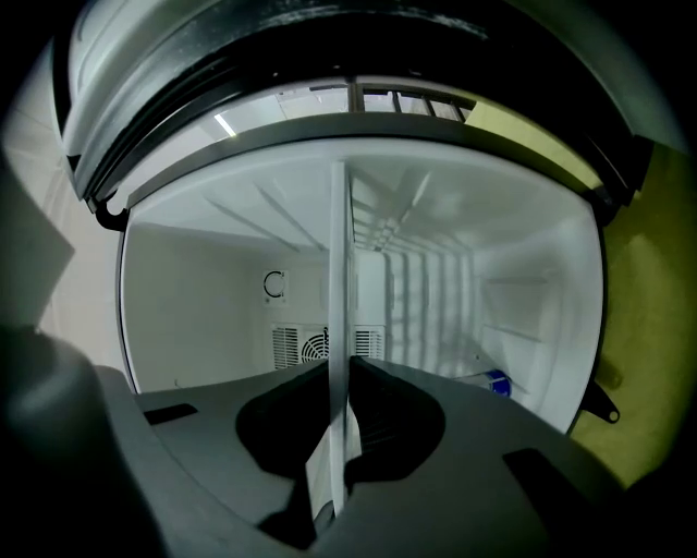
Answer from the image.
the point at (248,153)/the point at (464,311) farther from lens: point at (464,311)
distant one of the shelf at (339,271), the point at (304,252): point at (304,252)
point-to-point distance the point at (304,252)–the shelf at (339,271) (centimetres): 15
